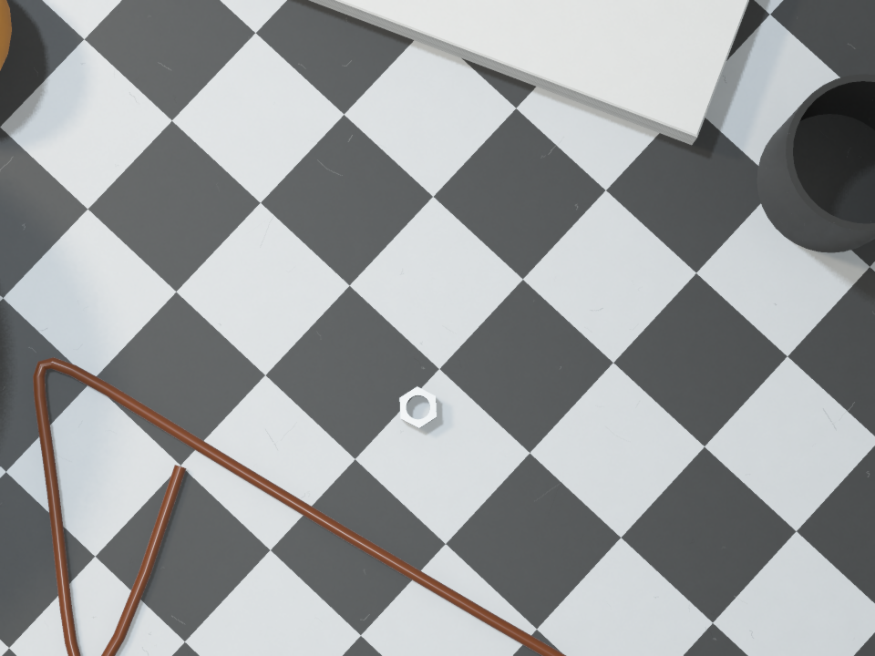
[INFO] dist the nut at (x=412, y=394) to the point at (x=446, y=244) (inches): 2.8
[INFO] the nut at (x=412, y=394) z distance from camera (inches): 34.2
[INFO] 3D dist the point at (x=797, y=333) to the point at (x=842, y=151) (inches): 3.3
